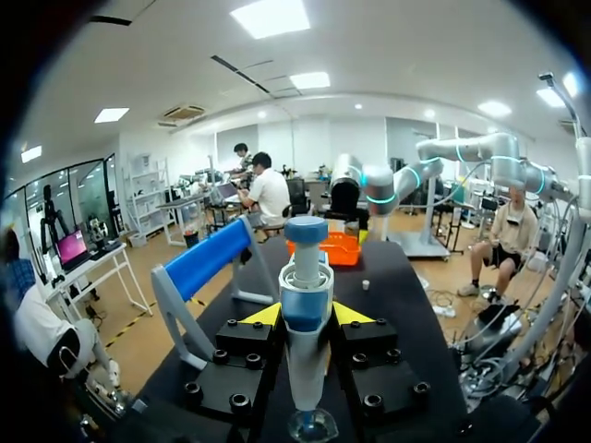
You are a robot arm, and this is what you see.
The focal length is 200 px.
- I want the depth gap: how far behind the point at (x=269, y=85) is the point at (x=200, y=163), in m? Just the number.
= 2.73
- The point at (x=192, y=286) is how far from the camera, in m? Just the number.
= 0.29
- Which is closest to the camera between the point at (x=235, y=72) and the point at (x=237, y=263)?
= point at (x=237, y=263)
- Need the closer of the point at (x=350, y=142) and the point at (x=405, y=248) to the camera.
= point at (x=405, y=248)
